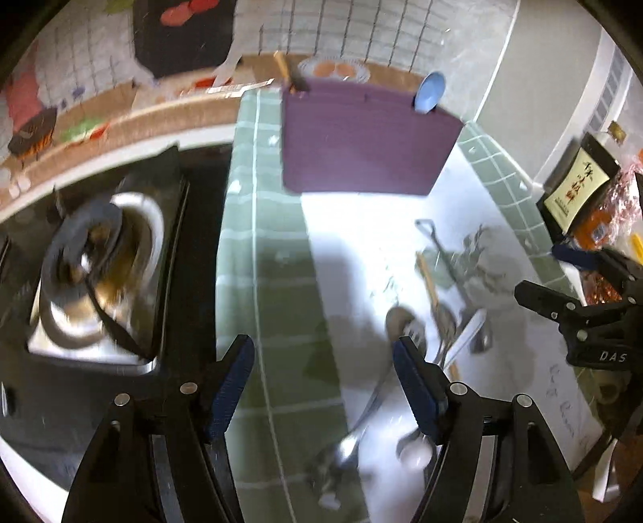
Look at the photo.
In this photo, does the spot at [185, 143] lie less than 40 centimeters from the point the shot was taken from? Yes
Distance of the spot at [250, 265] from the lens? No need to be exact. 19 centimeters
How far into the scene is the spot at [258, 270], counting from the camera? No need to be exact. 19 centimeters
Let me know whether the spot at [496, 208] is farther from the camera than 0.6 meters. No
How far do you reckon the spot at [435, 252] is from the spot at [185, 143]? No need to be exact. 36 centimeters
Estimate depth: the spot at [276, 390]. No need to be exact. 14 centimeters
